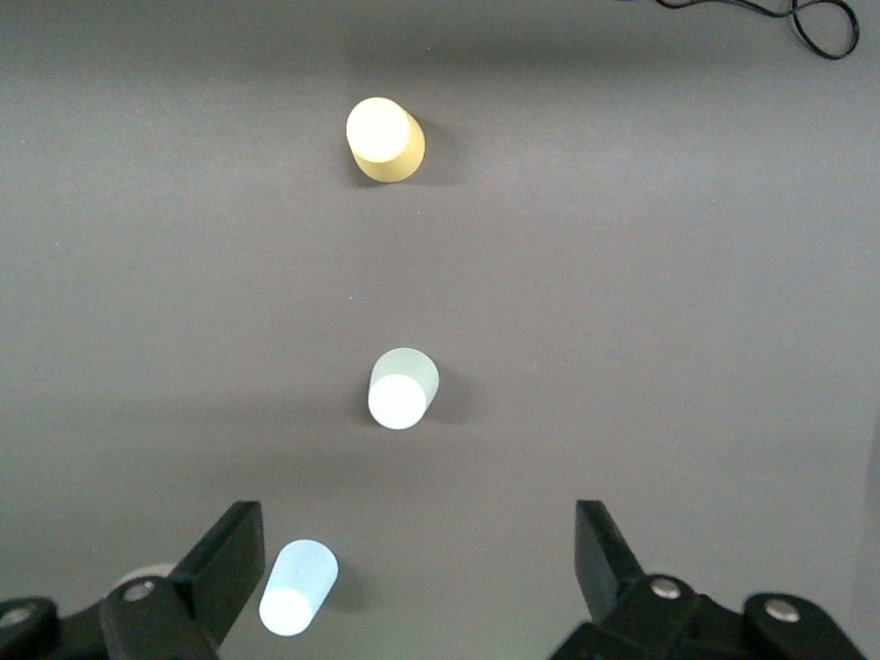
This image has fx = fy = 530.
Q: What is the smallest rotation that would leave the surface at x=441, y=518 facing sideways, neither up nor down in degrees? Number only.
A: 90
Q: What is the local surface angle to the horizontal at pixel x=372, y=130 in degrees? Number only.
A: 2
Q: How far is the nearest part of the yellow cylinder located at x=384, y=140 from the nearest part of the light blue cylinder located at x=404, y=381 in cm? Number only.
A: 17.4
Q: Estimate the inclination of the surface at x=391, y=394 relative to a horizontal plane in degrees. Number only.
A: 2
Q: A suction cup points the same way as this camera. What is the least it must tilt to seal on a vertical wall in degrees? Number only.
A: 80
